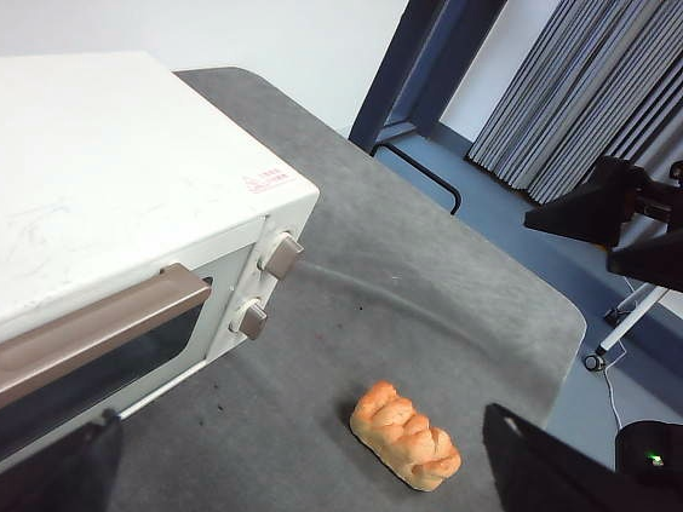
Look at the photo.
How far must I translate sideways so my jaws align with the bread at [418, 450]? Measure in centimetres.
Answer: Right by 9.9 centimeters.
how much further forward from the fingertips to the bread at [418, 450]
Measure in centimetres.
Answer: Approx. 30.0 centimeters.
